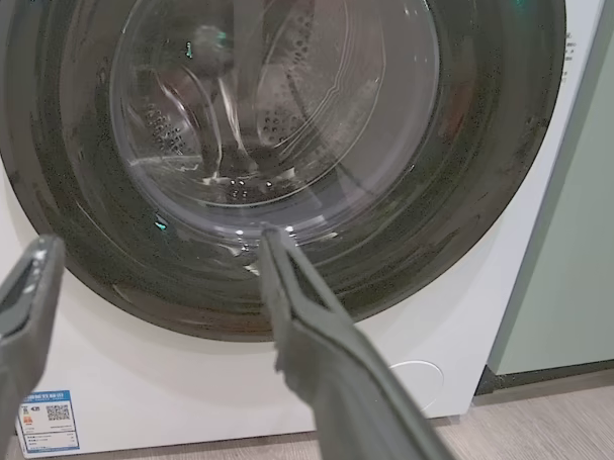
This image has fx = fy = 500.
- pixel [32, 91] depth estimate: 0.356 meters
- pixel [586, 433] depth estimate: 0.828 meters
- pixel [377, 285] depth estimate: 0.549 meters
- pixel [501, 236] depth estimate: 0.617 meters
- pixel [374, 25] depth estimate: 0.461 meters
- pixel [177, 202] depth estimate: 0.486 meters
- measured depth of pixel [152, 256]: 0.464 meters
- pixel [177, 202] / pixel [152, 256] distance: 0.061 meters
